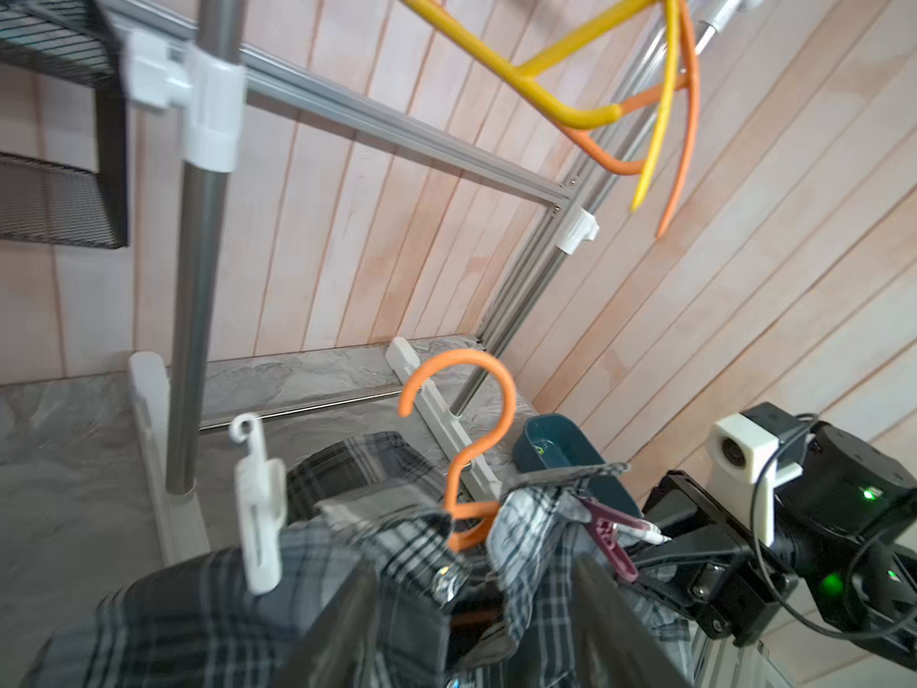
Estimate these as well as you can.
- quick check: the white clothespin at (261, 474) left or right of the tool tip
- Left.
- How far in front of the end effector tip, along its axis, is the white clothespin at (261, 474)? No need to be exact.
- 3 inches.
